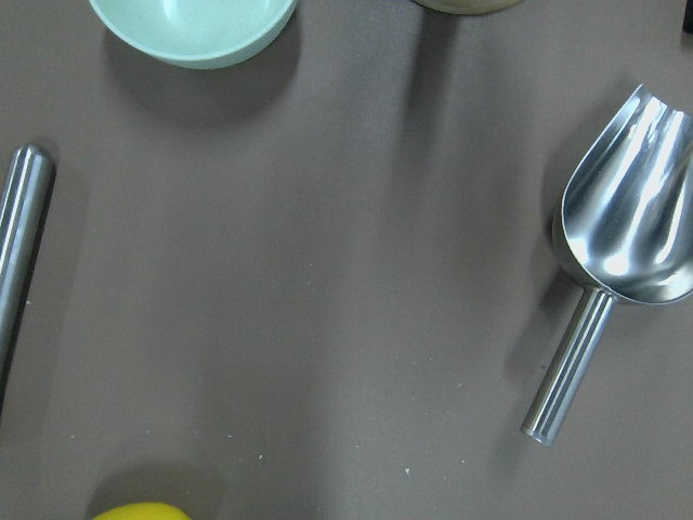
- the point at (99, 328) distance from viewpoint: 33.6 centimeters.
- the point at (519, 122) depth (from camera): 33.8 centimeters.
- point-to-point distance the point at (329, 191)–the point at (232, 458): 18.9 centimeters.
